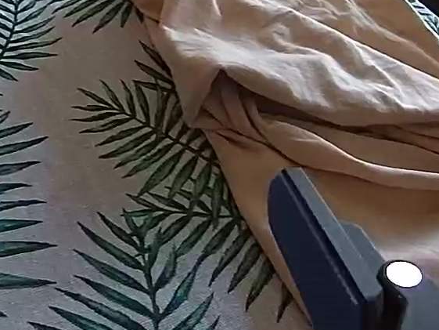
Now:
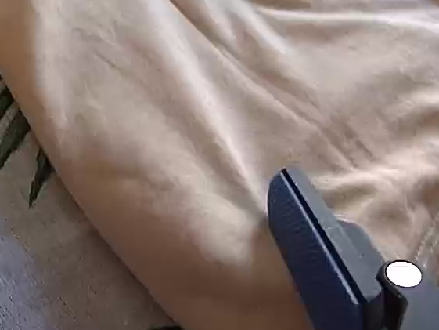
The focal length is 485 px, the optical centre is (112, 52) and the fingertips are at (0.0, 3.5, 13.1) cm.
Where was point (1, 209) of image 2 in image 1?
[257, 324]
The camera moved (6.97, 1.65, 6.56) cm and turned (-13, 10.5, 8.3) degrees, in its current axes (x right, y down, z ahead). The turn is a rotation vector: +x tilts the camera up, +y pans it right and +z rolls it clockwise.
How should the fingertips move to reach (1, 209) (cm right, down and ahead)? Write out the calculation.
Match in image 1: (257, 324)
Lens distortion: too large to triangulate
Estimated depth ≈ 13.0 cm
Right of the camera ≈ -3.1 cm
Down from the camera ≈ 4.5 cm
Offset = (right, down, depth) - fingertips = (-3.1, 4.5, 13.0) - (0.0, 3.5, 13.1) = (-3.1, 1.0, -0.1) cm
Is that point where the fingertips would close? maybe
